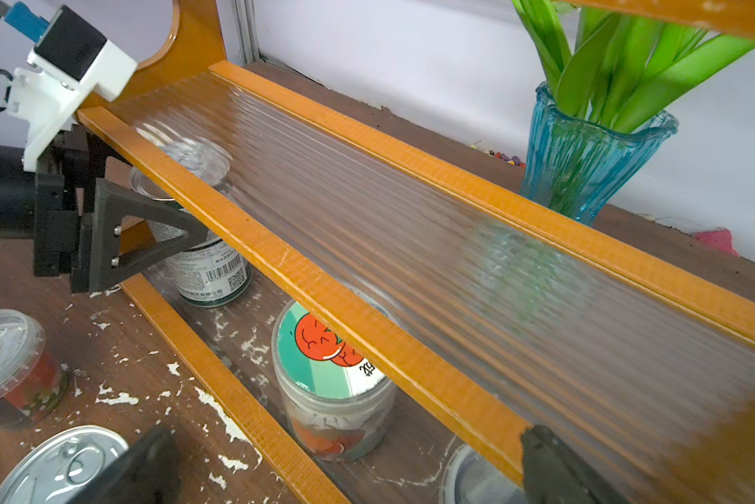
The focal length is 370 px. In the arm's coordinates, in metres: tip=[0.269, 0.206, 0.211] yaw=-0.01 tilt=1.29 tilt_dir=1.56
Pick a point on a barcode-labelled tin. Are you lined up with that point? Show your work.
Barcode-labelled tin: at (208, 271)
Going straight down, the gripper lands: below the picture
Error right in the picture ≈ -0.114 m
Error up in the picture ≈ 0.177 m
Picture right, in the arm's axes = (cos(yaw), sin(yaw)) = (cos(-0.01), sin(-0.01)) = (1.000, -0.010)
Picture up, in the arm's axes = (-sin(yaw), cos(yaw)) = (0.010, 1.000)
Move = error right · picture right + error up · picture up = -0.114 · (1.000, -0.010) + 0.177 · (0.010, 1.000) = (-0.112, 0.178) m
Target = tip + move = (0.269, 0.206) + (-0.112, 0.178) = (0.157, 0.384) m
Length of the move = √((-0.112)² + 0.178²) = 0.210 m
Lined up (within 0.02 m)? 0.210 ≥ 0.02, so no
